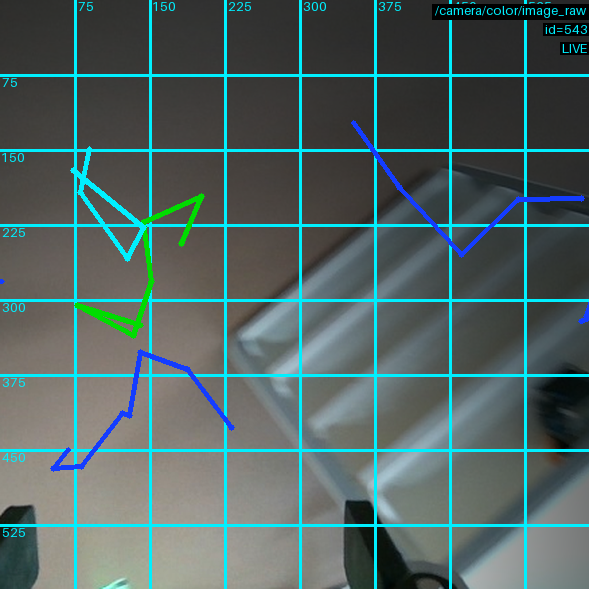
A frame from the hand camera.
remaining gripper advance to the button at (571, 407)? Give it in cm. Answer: 15 cm
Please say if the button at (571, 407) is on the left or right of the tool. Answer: right
